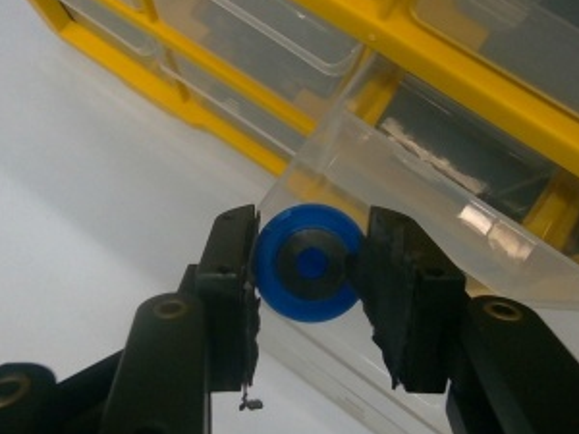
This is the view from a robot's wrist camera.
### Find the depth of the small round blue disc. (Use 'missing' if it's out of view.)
About 115 millimetres.

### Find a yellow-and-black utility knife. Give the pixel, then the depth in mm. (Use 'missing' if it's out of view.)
missing

